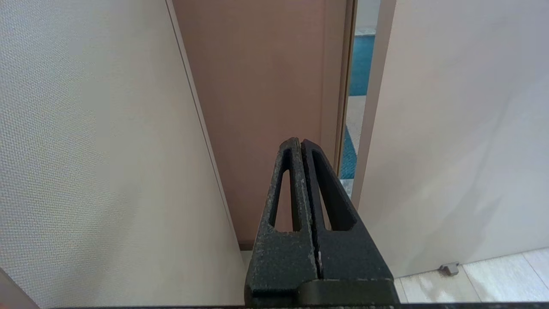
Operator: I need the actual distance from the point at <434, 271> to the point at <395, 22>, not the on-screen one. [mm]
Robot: 802 millimeters.
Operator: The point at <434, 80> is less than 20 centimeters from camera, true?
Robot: No.
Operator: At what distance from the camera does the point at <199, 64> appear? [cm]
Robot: 56.2 centimeters.
